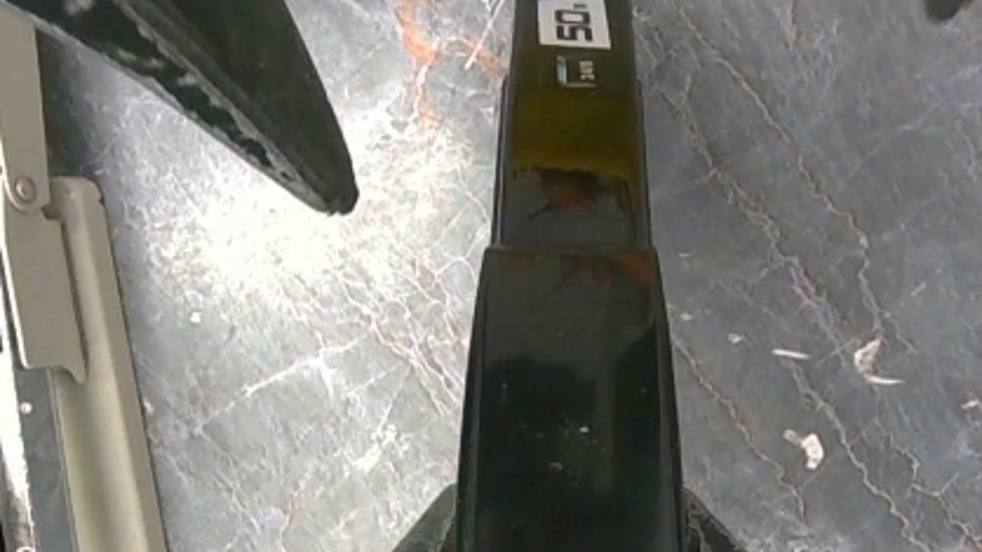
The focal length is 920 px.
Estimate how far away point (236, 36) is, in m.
0.10
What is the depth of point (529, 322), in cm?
12.1
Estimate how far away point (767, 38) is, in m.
0.21
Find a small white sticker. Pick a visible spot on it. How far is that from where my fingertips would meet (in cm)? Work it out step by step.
Where the fingertips would meet: pixel (569, 511), depth ≈ 14.9 cm
Small white sticker: pixel (569, 22), depth ≈ 17.2 cm
Ahead = object depth - fingertip depth = 17.2 - 14.9 = 2.3 cm
Right of the fingertips ≈ 0.0 cm
Down from the fingertips ≈ -8.9 cm
Straight-line distance = sqrt(ahead^2 + right^2 + down^2) = sqrt(2.3^2 + 0.0^2 + (-8.9)^2) = 9.2 cm
